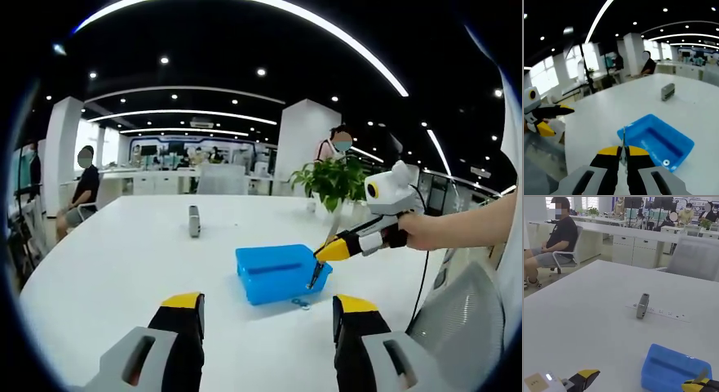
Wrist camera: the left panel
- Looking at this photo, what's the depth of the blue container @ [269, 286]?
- 26.0 centimetres
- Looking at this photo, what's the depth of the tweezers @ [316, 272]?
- 24.5 centimetres
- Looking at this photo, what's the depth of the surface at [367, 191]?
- 25.5 centimetres
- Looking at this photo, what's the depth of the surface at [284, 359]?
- 16.4 centimetres
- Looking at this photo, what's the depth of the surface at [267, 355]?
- 17.1 centimetres
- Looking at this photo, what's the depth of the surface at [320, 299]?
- 29.3 centimetres
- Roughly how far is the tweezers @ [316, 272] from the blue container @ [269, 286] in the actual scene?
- 7.9 centimetres
